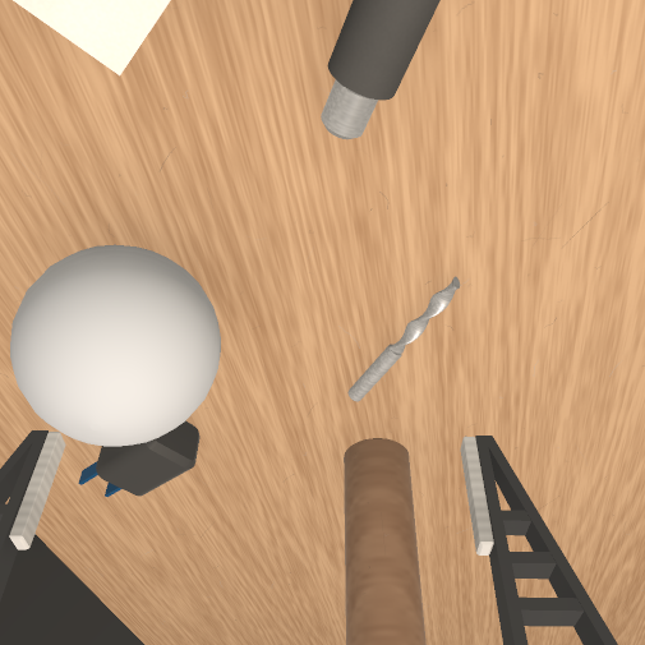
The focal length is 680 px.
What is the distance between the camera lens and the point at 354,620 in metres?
0.228

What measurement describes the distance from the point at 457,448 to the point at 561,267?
10.0cm

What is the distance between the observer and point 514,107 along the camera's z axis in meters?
0.171

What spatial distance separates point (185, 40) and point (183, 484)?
199 millimetres

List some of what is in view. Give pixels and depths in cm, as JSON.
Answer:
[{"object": "cylinder", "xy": [382, 565], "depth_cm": 23.6}, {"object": "ball", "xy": [115, 345], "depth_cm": 16.6}, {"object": "plug", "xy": [378, 44], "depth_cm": 14.3}]

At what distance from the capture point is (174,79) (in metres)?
0.167

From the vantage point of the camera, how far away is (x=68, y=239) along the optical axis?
0.203m

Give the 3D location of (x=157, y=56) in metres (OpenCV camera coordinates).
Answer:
(-0.039, -0.063, 0.163)

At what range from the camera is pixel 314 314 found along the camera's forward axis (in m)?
0.224

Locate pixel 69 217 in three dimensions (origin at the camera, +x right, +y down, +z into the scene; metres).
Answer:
(-0.073, -0.030, 0.197)

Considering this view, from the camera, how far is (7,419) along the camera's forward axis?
26.7cm

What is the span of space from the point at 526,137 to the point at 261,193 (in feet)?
0.238

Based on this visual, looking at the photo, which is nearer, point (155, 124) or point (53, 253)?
point (155, 124)

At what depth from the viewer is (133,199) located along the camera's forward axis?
0.631 feet

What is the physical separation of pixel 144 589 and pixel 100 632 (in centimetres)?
124.1

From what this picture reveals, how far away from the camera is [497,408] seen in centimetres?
25.9

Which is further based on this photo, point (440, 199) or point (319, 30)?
point (440, 199)
